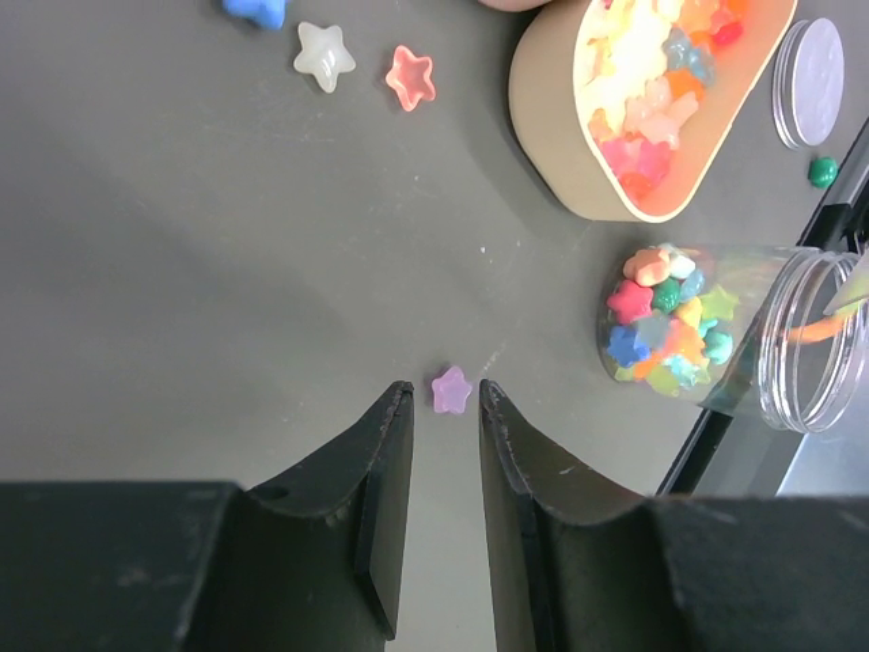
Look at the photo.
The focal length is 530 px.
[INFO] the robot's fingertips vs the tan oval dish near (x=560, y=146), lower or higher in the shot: lower
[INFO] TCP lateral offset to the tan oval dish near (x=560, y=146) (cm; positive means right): +5
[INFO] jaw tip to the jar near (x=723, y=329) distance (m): 0.16
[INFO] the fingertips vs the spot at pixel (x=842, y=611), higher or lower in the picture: higher
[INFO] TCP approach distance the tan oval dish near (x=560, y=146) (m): 0.11
